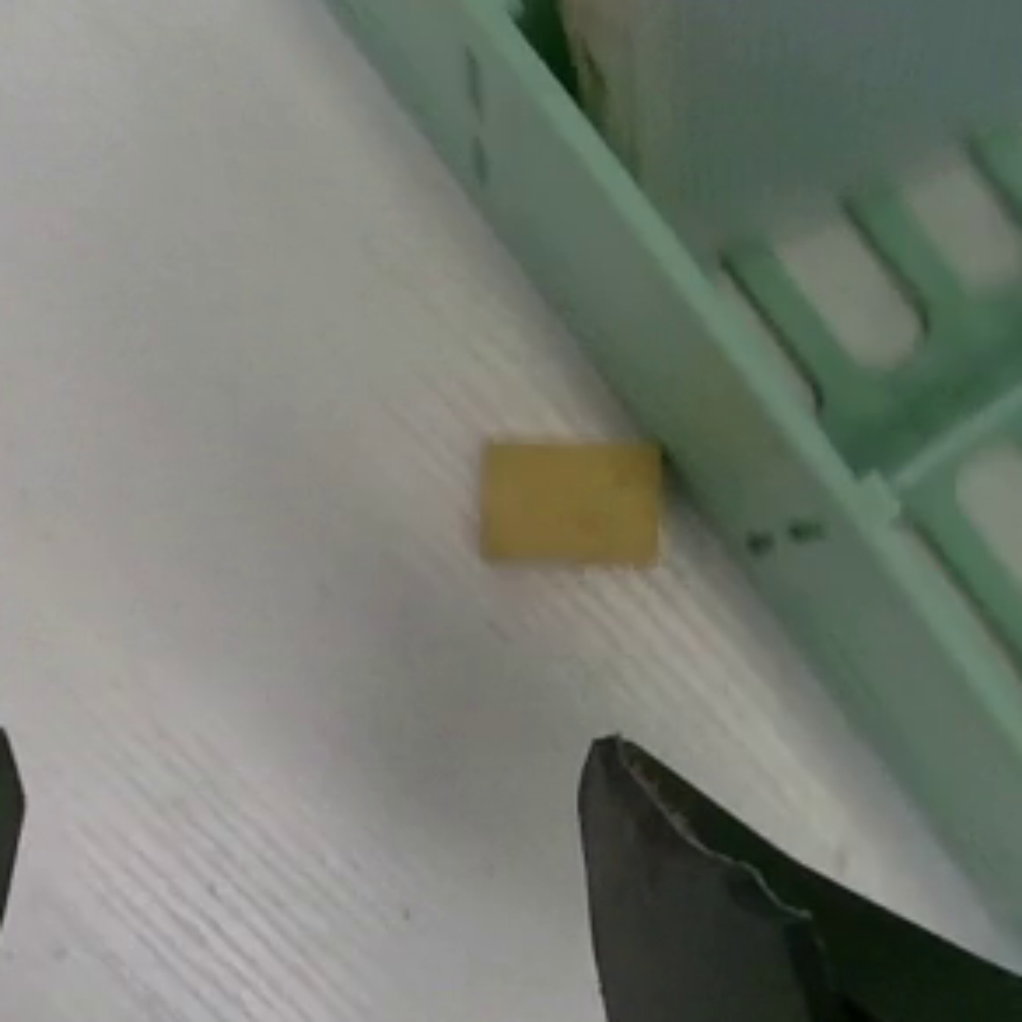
[request] For a two-finger grasp, how wide is the small tan block at <558, 502>? Give it in cm.
[reply] 2.1
[request] Let me know the length of the small tan block at <558, 502>. Give it in cm.
[reply] 3.1
